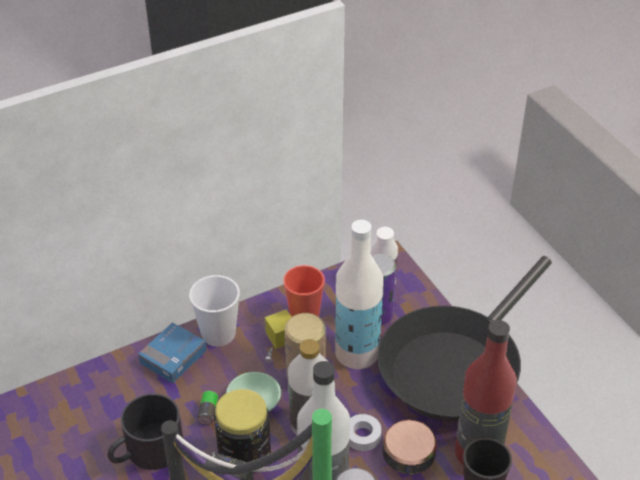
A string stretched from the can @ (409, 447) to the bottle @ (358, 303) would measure 0.24 m.
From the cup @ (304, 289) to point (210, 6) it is 1.46 m.
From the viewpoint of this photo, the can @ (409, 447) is 1.76 m away.
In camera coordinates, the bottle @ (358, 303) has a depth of 1.80 m.
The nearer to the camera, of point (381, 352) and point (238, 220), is point (381, 352).
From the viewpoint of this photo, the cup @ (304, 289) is 1.99 m away.
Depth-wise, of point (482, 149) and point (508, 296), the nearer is point (508, 296).
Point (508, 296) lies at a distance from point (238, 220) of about 0.58 m.
